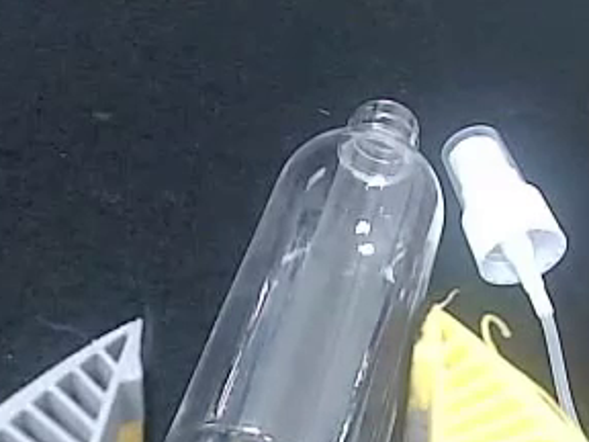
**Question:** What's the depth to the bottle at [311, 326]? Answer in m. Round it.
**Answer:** Roughly 0.14 m.

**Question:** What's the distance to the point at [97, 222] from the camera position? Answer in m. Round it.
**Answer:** The point at [97, 222] sits about 0.25 m away.

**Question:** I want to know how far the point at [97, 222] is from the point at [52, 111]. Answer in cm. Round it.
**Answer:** 5 cm

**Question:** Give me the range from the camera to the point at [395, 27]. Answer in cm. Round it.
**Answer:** Its depth is about 33 cm.

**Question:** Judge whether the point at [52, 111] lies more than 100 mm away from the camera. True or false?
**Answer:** True.

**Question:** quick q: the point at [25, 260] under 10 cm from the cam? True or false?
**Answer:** False.

